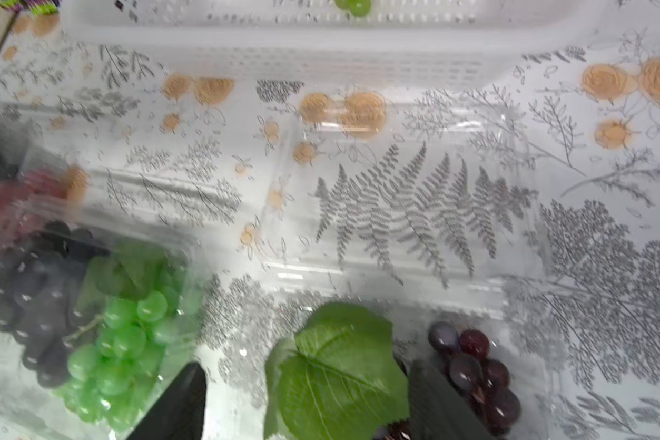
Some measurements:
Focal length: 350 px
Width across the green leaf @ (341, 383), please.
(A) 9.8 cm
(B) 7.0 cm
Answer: (B)
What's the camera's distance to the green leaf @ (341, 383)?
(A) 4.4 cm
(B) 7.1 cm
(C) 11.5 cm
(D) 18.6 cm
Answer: (D)
